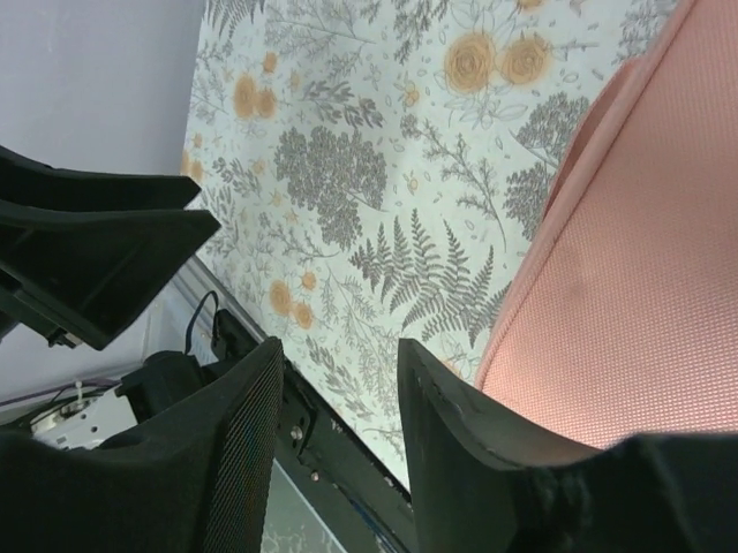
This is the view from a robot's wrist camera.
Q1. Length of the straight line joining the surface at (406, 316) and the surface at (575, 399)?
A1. Roughly 20.6 cm in a straight line.

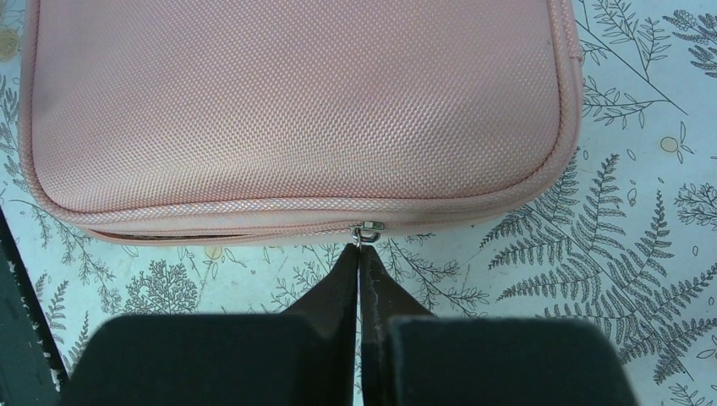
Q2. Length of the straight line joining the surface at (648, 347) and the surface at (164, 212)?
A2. Roughly 23.8 cm in a straight line.

